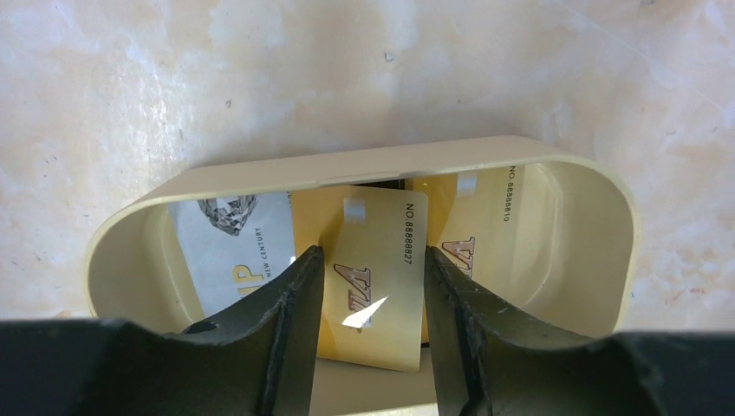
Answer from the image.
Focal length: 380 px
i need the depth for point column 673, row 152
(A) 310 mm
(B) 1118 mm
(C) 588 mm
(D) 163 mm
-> D
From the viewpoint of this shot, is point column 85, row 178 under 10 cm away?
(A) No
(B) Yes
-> A
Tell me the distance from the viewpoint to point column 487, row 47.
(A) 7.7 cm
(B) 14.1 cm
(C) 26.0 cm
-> B
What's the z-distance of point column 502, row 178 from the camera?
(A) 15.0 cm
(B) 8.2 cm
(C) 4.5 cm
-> A
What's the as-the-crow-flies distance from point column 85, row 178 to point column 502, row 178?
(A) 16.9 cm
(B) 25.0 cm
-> A
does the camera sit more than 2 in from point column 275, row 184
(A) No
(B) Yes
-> B
